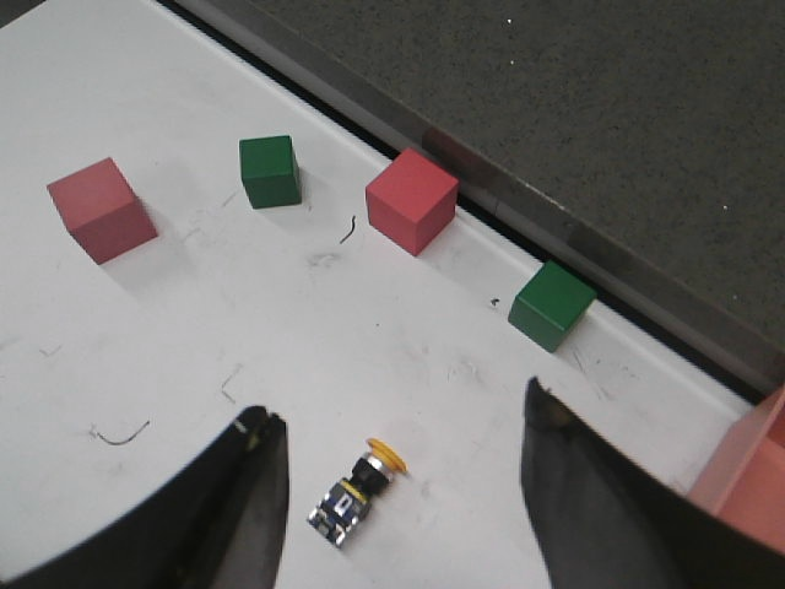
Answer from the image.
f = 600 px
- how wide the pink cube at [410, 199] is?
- Approximately 8.0 cm.
